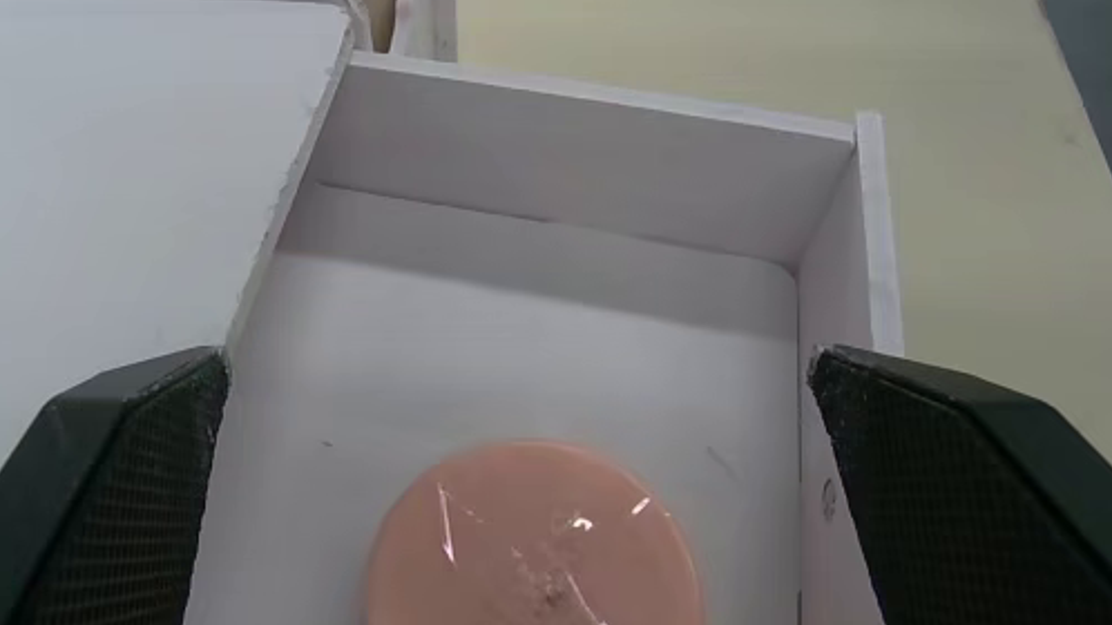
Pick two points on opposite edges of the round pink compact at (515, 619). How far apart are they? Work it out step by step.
Physical size ≈ 5.2 cm
Endpoints: (367, 619), (702, 619)
Apparent size = 702 − 367 = 335 px
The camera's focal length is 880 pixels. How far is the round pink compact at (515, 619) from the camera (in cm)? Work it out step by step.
Distance = focal length × physical size ÷ apparent size = 880 × 5.2 ÷ 335 = 13.7 cm
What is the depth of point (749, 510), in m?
0.163
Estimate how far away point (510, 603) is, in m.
0.136
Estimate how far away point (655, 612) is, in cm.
13.4
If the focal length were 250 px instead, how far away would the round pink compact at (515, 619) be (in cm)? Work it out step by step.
Distance = focal length × physical size ÷ apparent size = 250 × 5.2 ÷ 335 = 3.9 cm
